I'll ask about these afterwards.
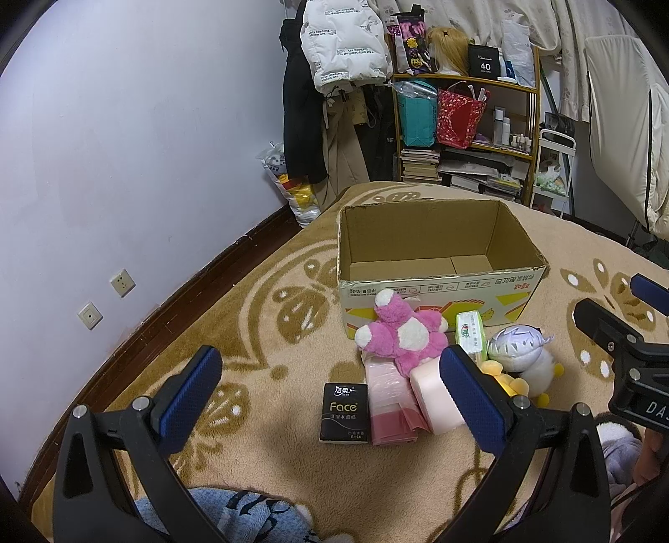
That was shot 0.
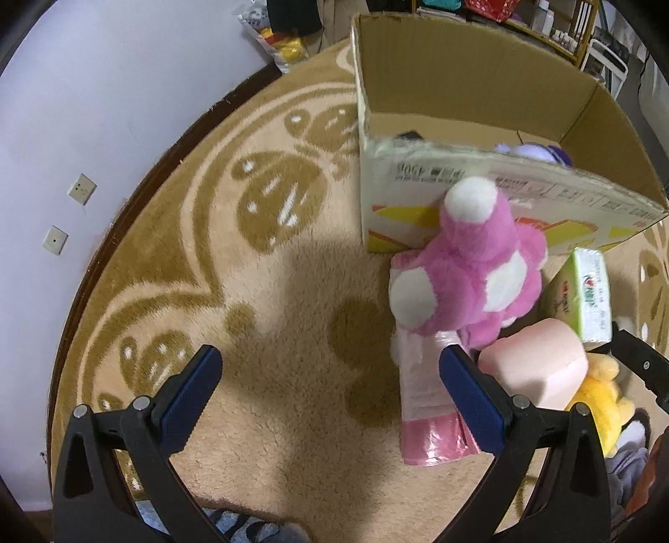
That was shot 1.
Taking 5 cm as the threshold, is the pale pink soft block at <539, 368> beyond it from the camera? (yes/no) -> Yes
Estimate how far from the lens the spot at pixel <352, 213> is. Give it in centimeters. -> 19.7 cm
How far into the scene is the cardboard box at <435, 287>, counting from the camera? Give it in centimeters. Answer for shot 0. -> 23.8 cm
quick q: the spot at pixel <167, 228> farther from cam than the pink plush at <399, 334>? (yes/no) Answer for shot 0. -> Yes
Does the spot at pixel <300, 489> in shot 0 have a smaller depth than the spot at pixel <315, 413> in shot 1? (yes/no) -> No
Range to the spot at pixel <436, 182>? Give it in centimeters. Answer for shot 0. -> 112.0 cm
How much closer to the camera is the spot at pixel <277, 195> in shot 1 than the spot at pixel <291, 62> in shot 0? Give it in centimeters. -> 61.0 cm
